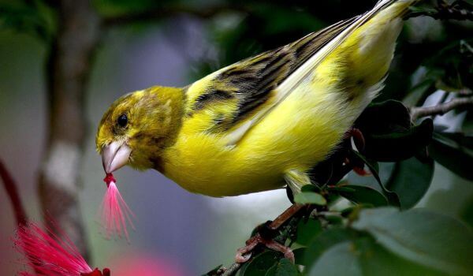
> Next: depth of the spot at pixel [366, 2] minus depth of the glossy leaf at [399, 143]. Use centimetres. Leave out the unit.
7.6
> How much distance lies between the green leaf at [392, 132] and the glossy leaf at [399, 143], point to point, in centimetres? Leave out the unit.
0.6
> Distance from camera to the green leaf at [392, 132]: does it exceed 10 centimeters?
yes
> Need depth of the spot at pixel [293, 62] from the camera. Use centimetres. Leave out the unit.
29.5
